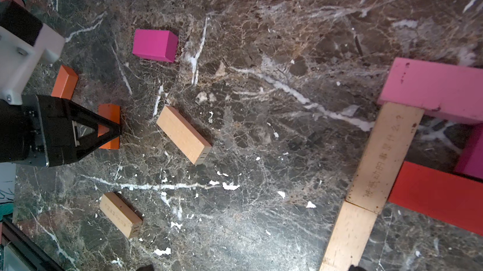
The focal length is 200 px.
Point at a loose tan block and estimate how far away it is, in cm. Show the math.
Location: (183, 133)
Edges: (161, 112), (205, 157)
Apparent size = sqrt((205 - 161)**2 + (157 - 112)**2) = 63 px
Real size ~ 7.6 cm
Depth = focal length * real size / apparent size = 200 * 7.6 / 63 = 24.1 cm
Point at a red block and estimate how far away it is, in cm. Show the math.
Location: (456, 200)
Edges: (446, 222), (462, 177)
Apparent size = sqrt((462 - 446)**2 + (222 - 177)**2) = 48 px
Real size ~ 2.9 cm
Depth = focal length * real size / apparent size = 200 * 2.9 / 48 = 12.1 cm
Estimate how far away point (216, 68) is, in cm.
21.9
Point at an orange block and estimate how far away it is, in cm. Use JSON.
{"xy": [109, 111], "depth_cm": 27.8}
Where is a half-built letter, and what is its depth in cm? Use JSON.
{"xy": [386, 157], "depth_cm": 14.4}
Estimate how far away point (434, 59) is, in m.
0.142
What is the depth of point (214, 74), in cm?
22.1
